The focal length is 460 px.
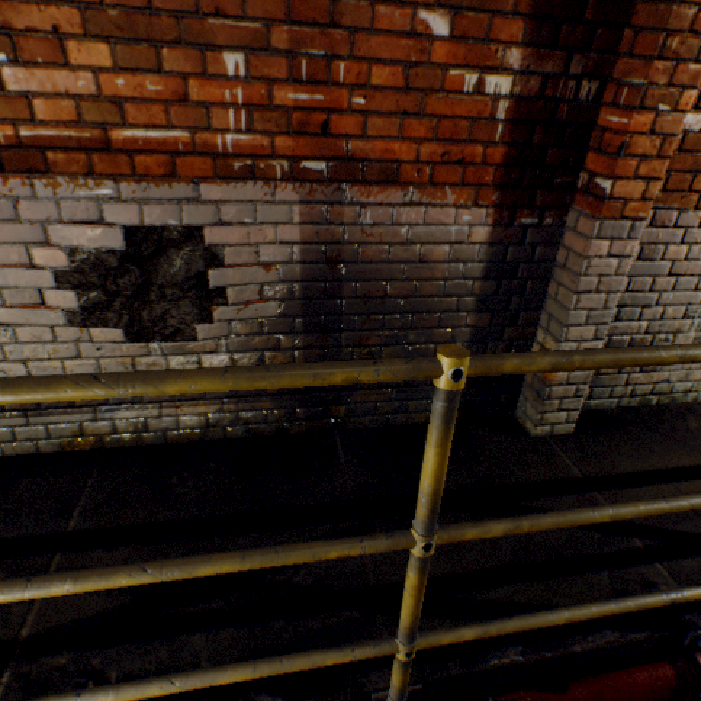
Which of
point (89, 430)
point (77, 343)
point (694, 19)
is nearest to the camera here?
point (694, 19)

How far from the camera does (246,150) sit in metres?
1.95

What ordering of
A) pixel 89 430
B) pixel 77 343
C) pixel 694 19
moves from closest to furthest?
pixel 694 19
pixel 77 343
pixel 89 430

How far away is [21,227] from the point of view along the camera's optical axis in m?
1.95

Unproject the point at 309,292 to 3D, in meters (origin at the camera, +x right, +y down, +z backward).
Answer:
(-0.20, -0.28, -2.30)

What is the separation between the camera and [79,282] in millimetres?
2041

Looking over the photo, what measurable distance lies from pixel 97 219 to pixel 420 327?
1586 mm

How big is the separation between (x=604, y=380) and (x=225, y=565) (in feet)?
8.79

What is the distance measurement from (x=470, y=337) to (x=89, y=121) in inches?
79.2

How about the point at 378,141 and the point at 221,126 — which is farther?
the point at 378,141

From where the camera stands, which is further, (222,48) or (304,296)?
(304,296)

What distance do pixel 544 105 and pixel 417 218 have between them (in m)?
0.73

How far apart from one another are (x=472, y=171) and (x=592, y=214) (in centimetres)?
60

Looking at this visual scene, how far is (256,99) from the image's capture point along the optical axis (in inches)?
73.2

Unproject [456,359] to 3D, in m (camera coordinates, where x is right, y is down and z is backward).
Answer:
(0.21, 0.02, -0.91)

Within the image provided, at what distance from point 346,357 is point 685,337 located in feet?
7.11

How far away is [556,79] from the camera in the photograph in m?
2.00

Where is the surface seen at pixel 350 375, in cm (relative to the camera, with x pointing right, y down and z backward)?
(0, 5, -90)

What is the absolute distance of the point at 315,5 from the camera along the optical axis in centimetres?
172

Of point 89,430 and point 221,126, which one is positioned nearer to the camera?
point 221,126

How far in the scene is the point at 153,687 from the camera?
1252mm

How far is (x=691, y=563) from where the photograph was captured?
198 cm

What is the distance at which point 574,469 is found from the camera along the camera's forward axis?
2.50 meters
